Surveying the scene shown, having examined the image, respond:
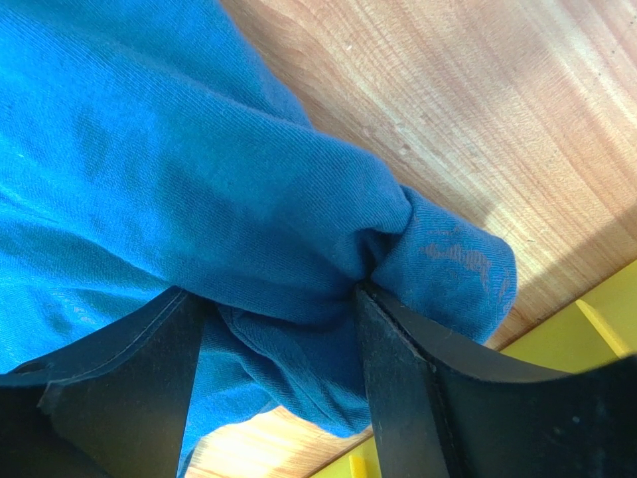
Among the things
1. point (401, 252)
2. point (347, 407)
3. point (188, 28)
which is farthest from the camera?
point (347, 407)

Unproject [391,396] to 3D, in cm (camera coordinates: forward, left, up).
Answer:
(10.5, -1.7, -3.8)

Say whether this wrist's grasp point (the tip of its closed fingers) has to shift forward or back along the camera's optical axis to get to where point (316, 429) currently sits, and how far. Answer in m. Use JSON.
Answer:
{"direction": "forward", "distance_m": 0.066}

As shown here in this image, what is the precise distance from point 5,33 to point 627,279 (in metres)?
0.200

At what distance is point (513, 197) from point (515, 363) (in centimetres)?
7.6

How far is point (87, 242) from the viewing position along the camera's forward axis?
0.431 ft

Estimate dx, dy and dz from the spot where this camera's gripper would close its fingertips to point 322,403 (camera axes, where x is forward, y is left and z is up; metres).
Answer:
(0.001, -0.015, -0.041)

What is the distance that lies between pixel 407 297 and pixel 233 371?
0.074 meters

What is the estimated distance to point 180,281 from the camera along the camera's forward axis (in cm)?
12.7

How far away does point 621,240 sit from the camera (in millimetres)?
156

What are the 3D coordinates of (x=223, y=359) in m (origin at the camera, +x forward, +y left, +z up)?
(0.159, 0.036, -0.045)

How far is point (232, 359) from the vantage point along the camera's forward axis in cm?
15.8

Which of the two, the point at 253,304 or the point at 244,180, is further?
the point at 253,304

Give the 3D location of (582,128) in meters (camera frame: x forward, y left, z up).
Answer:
(0.129, -0.075, 0.032)

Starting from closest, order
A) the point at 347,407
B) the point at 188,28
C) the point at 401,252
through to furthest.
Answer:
the point at 188,28 → the point at 401,252 → the point at 347,407

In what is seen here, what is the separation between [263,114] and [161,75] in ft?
0.087

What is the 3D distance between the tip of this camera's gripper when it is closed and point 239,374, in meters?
0.042

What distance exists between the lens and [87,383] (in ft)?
0.199

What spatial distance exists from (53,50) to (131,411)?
0.085 metres

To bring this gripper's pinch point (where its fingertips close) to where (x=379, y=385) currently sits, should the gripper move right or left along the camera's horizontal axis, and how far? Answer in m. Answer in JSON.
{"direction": "right", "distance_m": 0.030}

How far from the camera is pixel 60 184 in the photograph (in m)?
0.114

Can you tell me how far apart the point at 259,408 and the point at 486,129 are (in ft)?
0.446

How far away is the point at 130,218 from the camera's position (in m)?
0.118

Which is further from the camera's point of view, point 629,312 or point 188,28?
point 629,312

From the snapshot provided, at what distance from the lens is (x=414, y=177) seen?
5.27 inches

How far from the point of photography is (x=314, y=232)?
12.2 cm

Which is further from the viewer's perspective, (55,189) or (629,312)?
(629,312)
